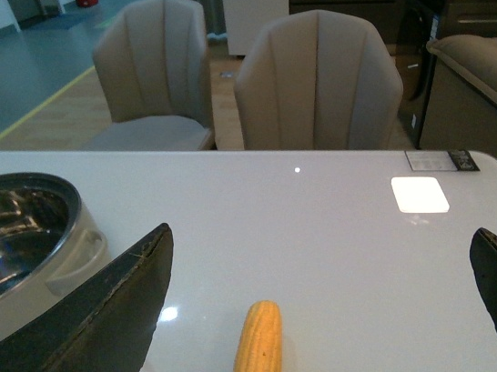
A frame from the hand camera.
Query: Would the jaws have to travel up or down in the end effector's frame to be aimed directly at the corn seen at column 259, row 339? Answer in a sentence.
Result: In the gripper frame, the vertical direction toward the corn seen at column 259, row 339 is down.
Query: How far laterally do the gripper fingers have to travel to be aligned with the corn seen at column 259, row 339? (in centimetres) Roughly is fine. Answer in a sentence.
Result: The left/right gap between the gripper fingers and the corn seen at column 259, row 339 measures 4 centimetres left.
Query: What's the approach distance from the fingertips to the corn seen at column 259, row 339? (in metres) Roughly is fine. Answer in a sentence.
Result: Measured along the approach axis, the fingertips are short of the corn seen at column 259, row 339 by 0.15 metres.
